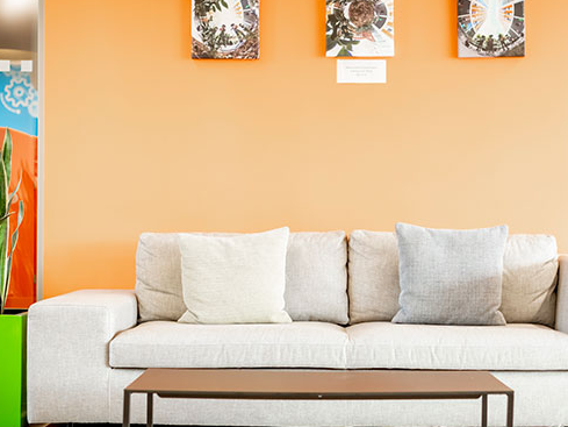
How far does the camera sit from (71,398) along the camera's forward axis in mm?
3049

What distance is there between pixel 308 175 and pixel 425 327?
1128 millimetres

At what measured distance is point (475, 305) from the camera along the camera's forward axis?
3.20m

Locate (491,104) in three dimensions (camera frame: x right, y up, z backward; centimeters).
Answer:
(113, 60, -376)

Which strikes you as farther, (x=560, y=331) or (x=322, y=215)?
(x=322, y=215)

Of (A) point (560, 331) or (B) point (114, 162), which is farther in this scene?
(B) point (114, 162)

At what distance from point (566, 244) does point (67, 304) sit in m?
2.53

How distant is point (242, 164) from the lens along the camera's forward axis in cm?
387

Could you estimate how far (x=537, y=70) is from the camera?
373 centimetres

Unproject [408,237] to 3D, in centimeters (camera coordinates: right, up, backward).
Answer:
(60, -12, -337)

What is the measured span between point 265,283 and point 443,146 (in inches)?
49.8

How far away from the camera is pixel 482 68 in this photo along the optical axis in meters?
3.76

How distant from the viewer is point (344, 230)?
3821mm

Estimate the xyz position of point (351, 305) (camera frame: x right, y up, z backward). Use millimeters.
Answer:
(338, -460, -3506)

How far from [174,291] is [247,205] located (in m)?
0.64

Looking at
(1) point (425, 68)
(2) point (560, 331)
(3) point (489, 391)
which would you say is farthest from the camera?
(1) point (425, 68)

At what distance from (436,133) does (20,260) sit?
239 cm

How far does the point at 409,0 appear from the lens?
379 cm

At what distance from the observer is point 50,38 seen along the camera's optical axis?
3928mm

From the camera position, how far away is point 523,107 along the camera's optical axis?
374 centimetres

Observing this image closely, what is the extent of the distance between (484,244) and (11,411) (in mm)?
2264

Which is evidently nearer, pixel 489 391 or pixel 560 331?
pixel 489 391

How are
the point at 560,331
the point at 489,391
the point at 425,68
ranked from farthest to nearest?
the point at 425,68 > the point at 560,331 > the point at 489,391
